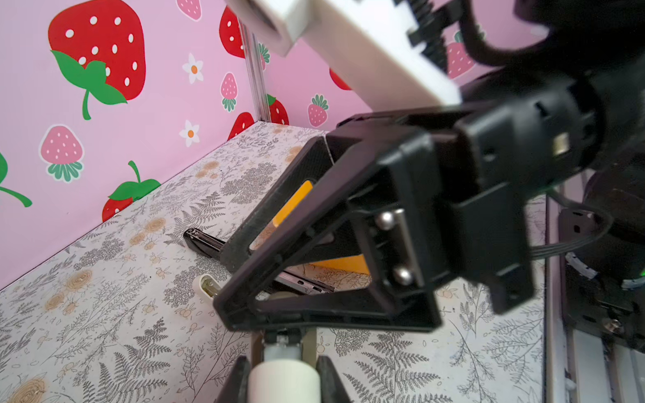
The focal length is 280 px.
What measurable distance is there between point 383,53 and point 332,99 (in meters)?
0.72

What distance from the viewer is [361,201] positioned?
3.40 inches

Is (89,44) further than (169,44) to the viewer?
No

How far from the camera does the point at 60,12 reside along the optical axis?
425 mm

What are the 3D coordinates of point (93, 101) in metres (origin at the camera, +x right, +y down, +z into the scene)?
(-0.451, -0.184, 0.491)

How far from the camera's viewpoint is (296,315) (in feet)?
0.33

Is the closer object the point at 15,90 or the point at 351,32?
the point at 351,32

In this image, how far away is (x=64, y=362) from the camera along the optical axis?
30.3cm

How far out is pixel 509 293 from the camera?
0.322ft

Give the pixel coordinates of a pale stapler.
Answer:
(208, 286)

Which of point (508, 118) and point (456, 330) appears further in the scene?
point (456, 330)

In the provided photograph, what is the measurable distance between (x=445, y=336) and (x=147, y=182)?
0.66 m

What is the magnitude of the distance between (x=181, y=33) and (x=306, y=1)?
69.6cm

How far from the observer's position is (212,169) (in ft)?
2.14

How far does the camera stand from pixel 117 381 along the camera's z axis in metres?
0.29

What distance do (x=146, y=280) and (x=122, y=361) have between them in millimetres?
120

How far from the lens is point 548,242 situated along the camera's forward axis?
42.7 cm

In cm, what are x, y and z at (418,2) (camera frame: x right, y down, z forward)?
(3.5, -7.1, 11.4)
